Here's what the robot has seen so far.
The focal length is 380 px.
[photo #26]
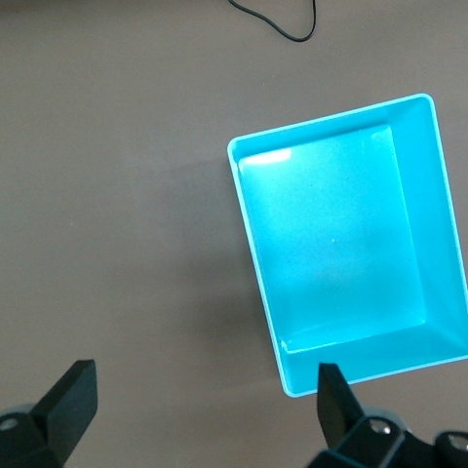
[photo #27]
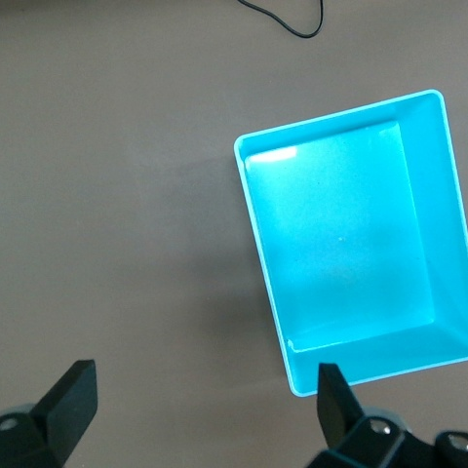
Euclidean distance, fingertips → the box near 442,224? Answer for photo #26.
39.7cm
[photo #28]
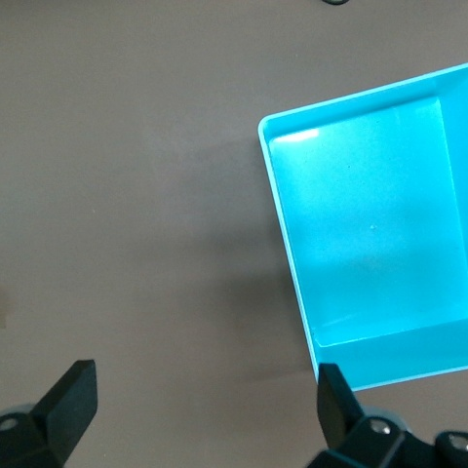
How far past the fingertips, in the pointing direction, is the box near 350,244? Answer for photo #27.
37.1cm
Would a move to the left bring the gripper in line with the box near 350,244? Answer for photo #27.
no
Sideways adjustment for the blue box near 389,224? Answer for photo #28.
21.5cm right
